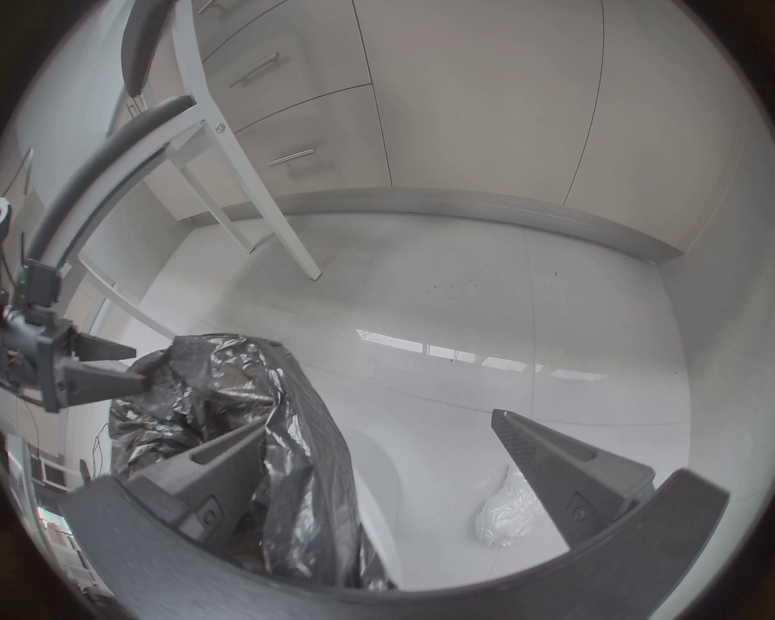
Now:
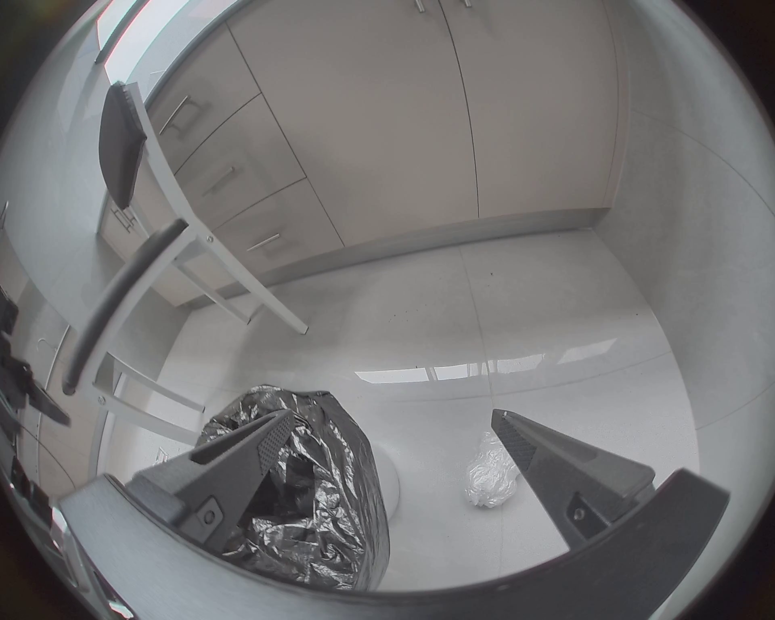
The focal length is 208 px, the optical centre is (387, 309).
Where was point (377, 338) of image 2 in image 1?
[408, 309]
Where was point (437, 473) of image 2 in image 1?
[446, 493]
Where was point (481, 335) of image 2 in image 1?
[534, 342]
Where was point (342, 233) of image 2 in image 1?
[394, 168]
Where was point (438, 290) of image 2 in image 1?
[493, 272]
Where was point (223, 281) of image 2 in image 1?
[234, 198]
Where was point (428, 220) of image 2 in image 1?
[505, 184]
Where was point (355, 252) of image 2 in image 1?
[398, 198]
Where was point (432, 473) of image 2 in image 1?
[439, 492]
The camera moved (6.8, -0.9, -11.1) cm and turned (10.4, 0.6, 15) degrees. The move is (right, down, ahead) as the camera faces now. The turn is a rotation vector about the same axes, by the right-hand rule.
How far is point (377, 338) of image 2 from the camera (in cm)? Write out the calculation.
Same point in image 1: (408, 309)
Lens distortion: small
With the camera's turn undone = (408, 309) rotated by (-10.4, -0.6, -15) degrees = (410, 341)
Disparity in x = 410 - 377 = 33 px
Pixels from centre = 410 - 387 = 23 px
Depth = (focal length * move right - pixels from centre * move ahead) / disparity = (208 * 6.8 - 23 * (-11.1)) / 33 = (1414.4 - (-255.3)) / 33 = 1669.7 / 33 = 50.6 cm
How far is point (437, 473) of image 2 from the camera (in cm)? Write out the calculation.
Same point in image 1: (446, 493)
Lens distortion: too large to triangulate
Depth by eye ≈ 29.8 cm
